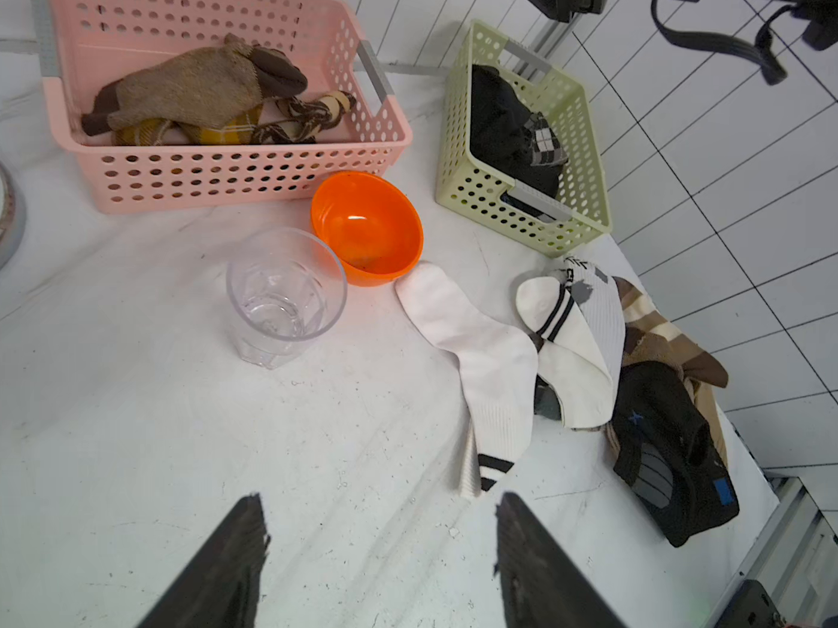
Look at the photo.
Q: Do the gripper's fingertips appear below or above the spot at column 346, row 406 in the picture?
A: In the picture, the gripper's fingertips are below the spot at column 346, row 406.
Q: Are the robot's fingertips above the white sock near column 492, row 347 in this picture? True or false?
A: False.
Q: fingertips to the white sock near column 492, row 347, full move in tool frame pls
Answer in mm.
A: You'd move 130 millimetres to the right, 154 millimetres down and 279 millimetres forward.
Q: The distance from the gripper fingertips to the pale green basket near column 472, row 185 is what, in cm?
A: About 41.6 centimetres.
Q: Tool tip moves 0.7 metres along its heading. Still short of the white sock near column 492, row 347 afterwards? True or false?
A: False
